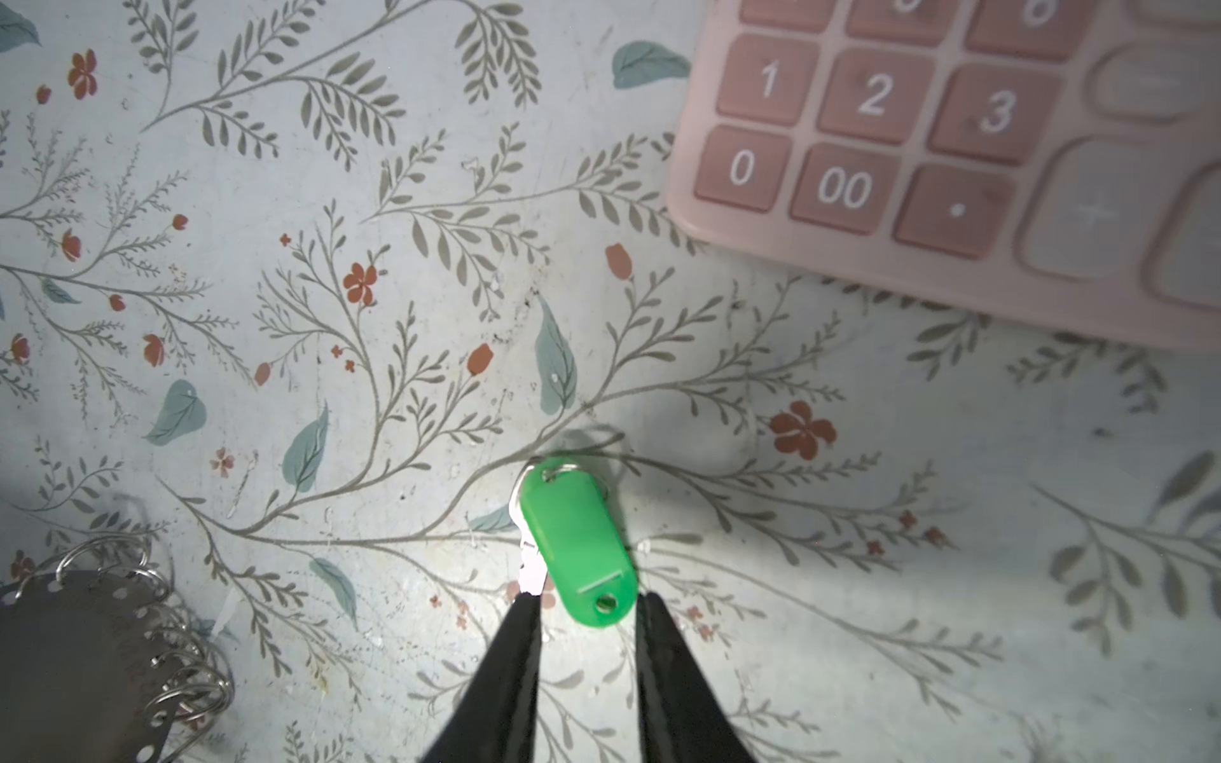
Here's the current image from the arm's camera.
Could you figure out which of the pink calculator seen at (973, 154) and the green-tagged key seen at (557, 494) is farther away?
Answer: The green-tagged key is the more distant one.
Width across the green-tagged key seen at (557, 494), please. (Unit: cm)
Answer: Probably around 2.2cm.
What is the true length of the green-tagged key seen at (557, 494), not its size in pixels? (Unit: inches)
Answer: Probably 1.9in.
